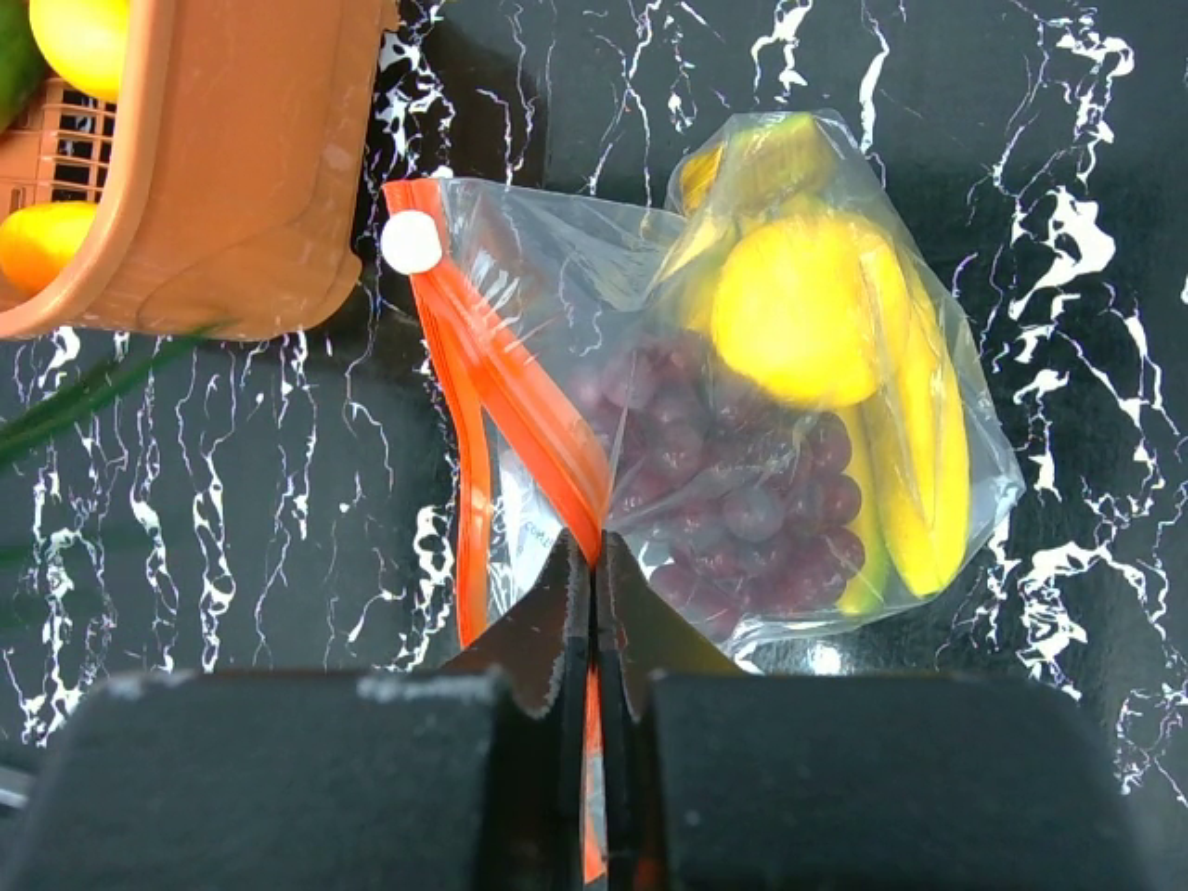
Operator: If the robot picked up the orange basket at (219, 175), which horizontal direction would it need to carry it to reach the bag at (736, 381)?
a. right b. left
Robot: a. right
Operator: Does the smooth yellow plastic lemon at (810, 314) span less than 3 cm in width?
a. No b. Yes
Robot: a. No
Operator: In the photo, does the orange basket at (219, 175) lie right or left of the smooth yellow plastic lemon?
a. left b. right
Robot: a. left
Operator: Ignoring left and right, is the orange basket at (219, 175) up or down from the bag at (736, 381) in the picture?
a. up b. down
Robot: a. up
